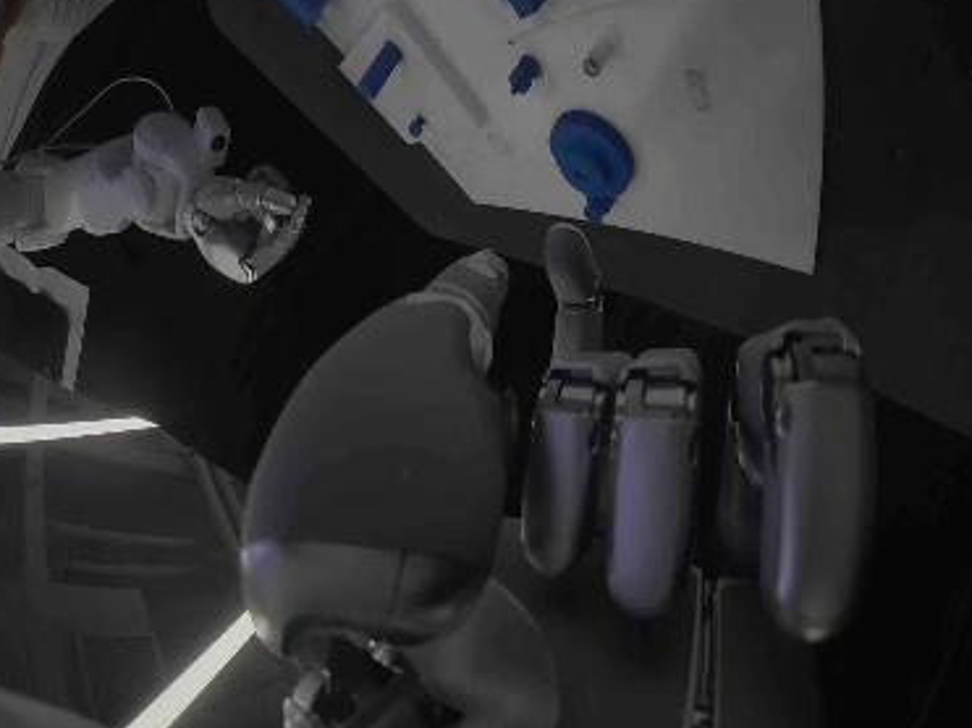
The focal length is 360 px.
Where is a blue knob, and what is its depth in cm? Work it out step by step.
Location: (590, 161)
Edges: (566, 112), (617, 195)
Apparent span = sqrt((617 - 566)^2 + (195 - 112)^2) = 97 px
Real span: about 5.7 cm
Distance from the camera = focal length * real span / apparent span = 360 * 5.7 / 97 = 21.2 cm
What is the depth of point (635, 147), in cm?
20.3
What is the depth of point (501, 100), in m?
0.245
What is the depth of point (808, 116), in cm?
11.2
